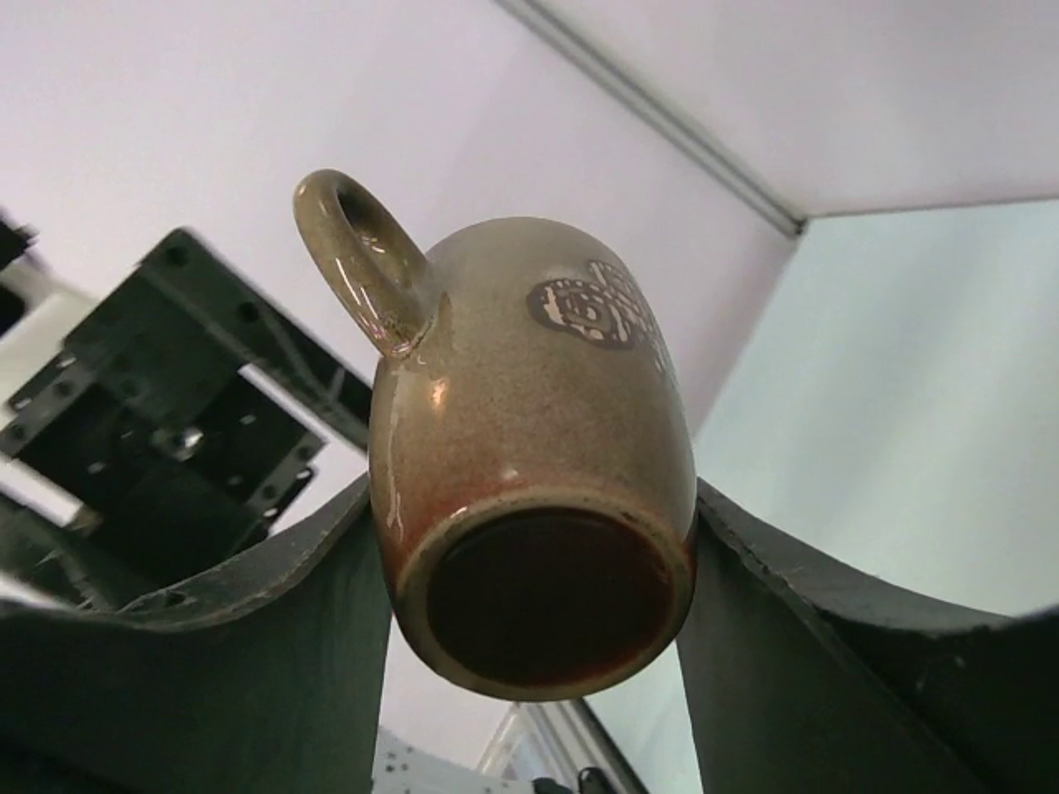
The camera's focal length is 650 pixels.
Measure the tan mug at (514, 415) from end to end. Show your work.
True size ~ 8.9 cm
Opposite edges: (467, 229), (585, 693)
Size in the image = sqrt((585 - 467)**2 + (693 - 229)**2) = 479 px
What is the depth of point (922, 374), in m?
0.627
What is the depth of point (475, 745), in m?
0.941
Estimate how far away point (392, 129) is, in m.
0.728
